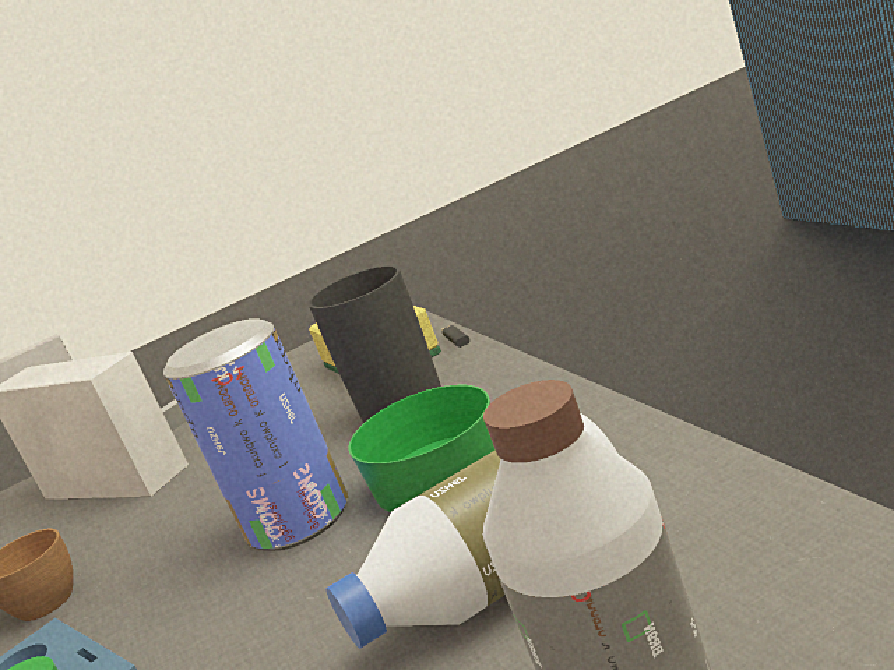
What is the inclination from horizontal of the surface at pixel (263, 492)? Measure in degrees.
Around 90°

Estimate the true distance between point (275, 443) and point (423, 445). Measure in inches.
Around 4.4 inches

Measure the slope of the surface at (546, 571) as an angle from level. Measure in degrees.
Around 90°

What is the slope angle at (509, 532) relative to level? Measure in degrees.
Around 59°

